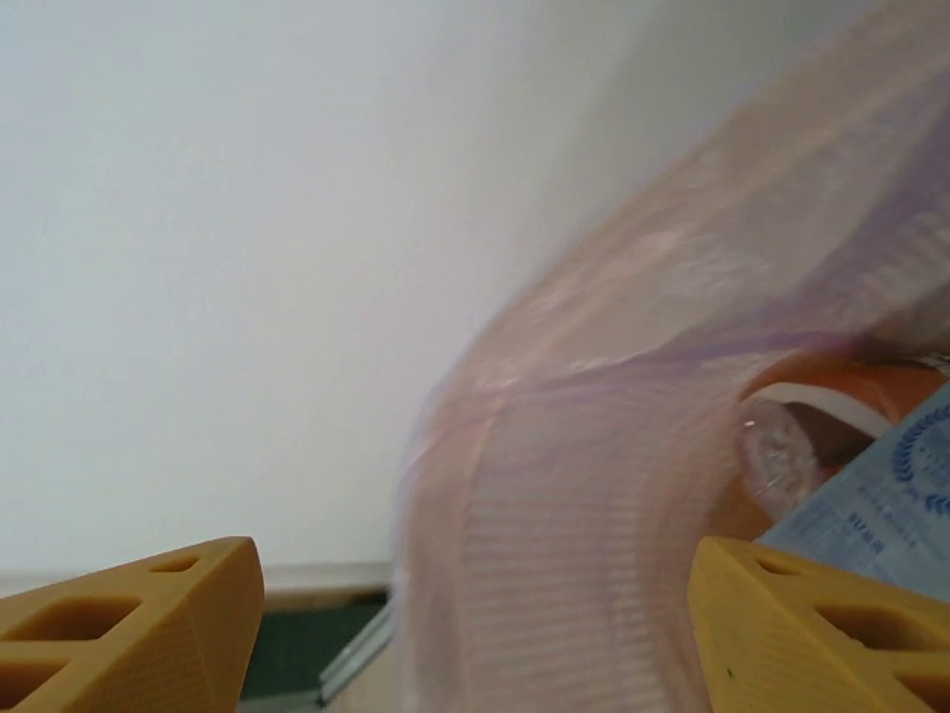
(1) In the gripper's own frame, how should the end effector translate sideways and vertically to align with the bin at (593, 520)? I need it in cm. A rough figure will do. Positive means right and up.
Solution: (+5, -9)
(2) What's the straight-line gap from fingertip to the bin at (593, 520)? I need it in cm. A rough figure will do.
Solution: 14
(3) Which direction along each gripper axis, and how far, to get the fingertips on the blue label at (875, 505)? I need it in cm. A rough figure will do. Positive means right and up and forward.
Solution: (+10, -3, +5)
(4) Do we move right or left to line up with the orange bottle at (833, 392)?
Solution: right
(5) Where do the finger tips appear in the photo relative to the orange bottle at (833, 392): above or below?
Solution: below
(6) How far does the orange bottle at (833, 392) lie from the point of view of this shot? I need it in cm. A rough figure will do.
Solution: 19
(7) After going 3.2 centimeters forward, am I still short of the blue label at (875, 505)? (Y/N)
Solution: Y
